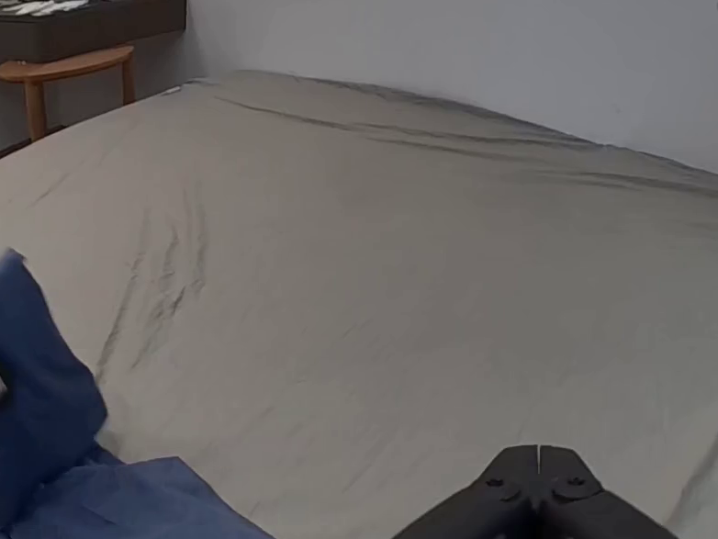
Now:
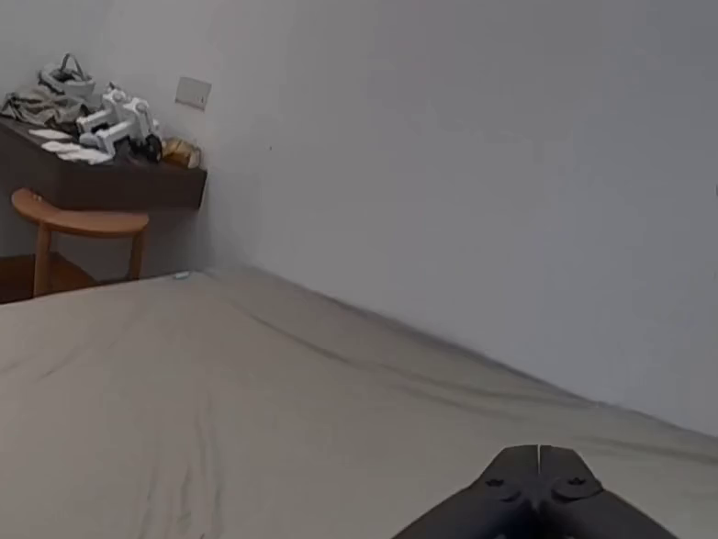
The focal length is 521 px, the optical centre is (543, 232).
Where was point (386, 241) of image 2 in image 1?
[371, 12]
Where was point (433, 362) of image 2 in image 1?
[430, 119]
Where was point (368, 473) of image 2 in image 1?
[357, 214]
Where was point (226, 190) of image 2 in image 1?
[207, 6]
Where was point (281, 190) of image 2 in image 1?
out of view
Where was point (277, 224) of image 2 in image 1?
[262, 21]
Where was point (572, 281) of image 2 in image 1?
[565, 22]
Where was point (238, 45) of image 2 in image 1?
out of view
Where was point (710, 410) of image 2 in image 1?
out of view
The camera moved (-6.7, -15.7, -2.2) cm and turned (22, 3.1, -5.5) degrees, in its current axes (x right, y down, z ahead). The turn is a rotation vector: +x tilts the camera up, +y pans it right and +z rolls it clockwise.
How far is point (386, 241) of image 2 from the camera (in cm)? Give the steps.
Match in image 1: (371, 12)
Lens distortion: too large to triangulate
Depth ~ 151.4 cm
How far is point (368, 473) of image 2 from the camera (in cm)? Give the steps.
Match in image 1: (357, 214)
Lens distortion: too large to triangulate
Depth ~ 79.0 cm
